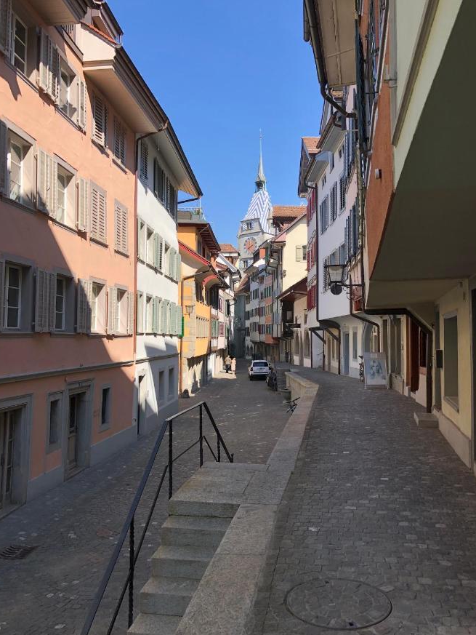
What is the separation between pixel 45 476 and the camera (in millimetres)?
11885

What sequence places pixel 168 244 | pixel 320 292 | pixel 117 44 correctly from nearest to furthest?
pixel 117 44
pixel 168 244
pixel 320 292

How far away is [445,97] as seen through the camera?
91.4 inches

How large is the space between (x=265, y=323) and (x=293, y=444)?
5556 centimetres

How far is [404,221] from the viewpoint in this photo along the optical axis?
4.32m

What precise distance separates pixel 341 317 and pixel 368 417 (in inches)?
574

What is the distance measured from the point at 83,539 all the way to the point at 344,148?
1960cm

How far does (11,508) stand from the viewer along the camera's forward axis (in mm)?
10636

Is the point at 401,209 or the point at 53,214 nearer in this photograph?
the point at 401,209

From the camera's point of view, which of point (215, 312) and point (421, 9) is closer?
point (421, 9)

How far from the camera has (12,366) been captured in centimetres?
1058

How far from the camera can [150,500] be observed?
443 inches

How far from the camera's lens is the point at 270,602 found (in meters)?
4.06

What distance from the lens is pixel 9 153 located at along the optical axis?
10.8 meters

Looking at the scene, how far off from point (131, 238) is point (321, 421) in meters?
9.08

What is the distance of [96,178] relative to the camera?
15.1 m

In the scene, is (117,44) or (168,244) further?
(168,244)

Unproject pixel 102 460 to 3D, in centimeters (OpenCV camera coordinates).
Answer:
(-369, 391, 1540)

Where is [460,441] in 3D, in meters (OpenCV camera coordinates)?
(3.53, 1.96, 8.95)

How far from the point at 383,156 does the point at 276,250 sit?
1996 inches

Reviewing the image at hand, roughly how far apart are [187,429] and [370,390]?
21.9ft

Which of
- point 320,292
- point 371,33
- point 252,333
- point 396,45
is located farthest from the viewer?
point 252,333

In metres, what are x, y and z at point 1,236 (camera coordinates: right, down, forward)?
(-4.28, -1.47, 10.18)
